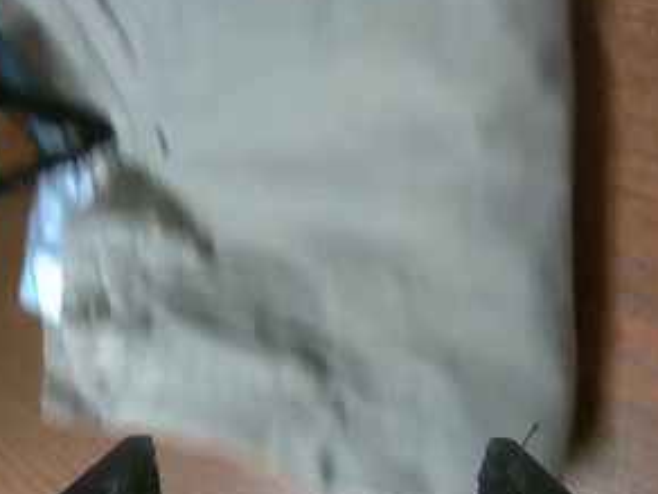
Of the clothes at x=350, y=163 and the spot at x=30, y=301, the shallower in depth is the clothes at x=350, y=163.
Of the spot at x=147, y=168 and the spot at x=366, y=240, the shallower in depth is the spot at x=366, y=240.
Of the spot at x=77, y=323 and the spot at x=600, y=292, the shallower in depth is the spot at x=600, y=292.
The distance between the lens and the spot at x=632, y=140 is 11.1 inches.
Measured from the camera, the spot at x=345, y=242 is 12.8 inches away.
In the real scene, the clothes at x=350, y=163 and the spot at x=30, y=301 are separated by 8.2 inches, point to point.
The spot at x=77, y=323 and the spot at x=632, y=140 are 11.0 inches apart.
